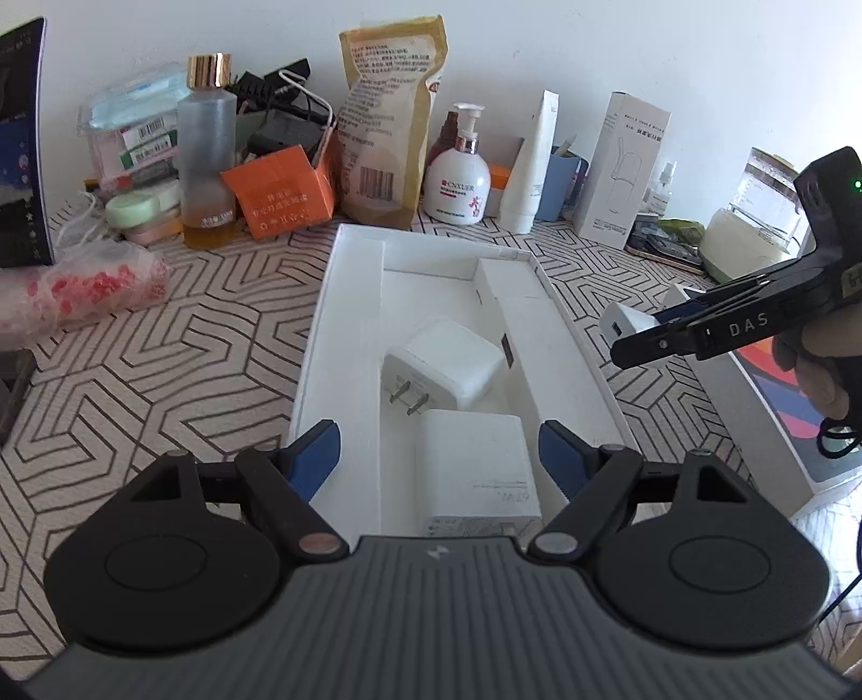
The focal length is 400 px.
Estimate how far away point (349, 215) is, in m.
0.412
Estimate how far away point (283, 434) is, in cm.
19.9
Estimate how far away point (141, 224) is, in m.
0.305
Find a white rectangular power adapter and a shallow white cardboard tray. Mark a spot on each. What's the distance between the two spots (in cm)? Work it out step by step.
White rectangular power adapter: pixel (447, 365), depth: about 21.8 cm
Shallow white cardboard tray: pixel (561, 385), depth: about 22.6 cm
Difference in the image plane: about 6.8 cm
Depth difference = 22.6 - 21.8 = 0.8 cm
Straight-line distance = sqrt(difference in the image plane^2 + depth difference^2) = sqrt(6.8^2 + 0.8^2) = 6.8 cm
